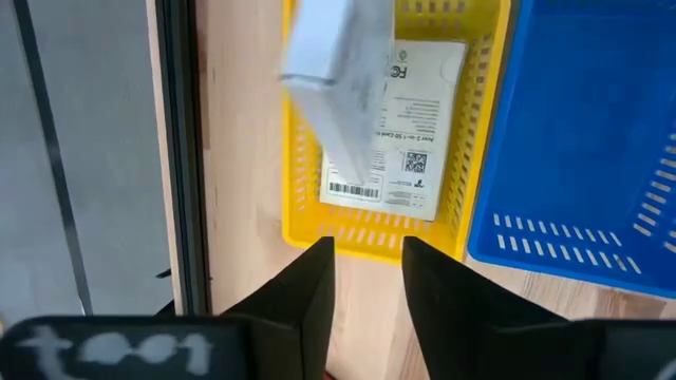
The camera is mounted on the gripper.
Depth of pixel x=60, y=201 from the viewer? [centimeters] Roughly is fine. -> 167 cm
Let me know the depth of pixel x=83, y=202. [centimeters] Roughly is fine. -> 163 cm
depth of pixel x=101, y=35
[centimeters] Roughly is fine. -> 131 cm
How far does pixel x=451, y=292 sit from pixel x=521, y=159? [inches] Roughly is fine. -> 7 in
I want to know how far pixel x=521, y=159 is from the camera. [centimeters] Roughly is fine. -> 22 cm
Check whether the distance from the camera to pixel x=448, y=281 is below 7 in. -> Yes
